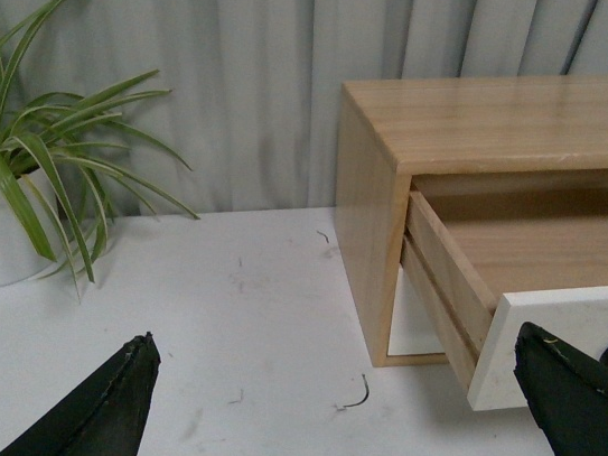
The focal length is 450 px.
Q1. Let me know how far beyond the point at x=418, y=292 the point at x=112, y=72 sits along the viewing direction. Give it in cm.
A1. The point at x=112, y=72 is farther by 22.9cm.

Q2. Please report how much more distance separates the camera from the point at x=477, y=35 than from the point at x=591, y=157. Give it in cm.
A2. That's about 24.1cm.

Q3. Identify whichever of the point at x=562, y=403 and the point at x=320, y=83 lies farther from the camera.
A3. The point at x=320, y=83 is farther.

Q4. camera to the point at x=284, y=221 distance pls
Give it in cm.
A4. The point at x=284, y=221 sits about 66.5cm away.

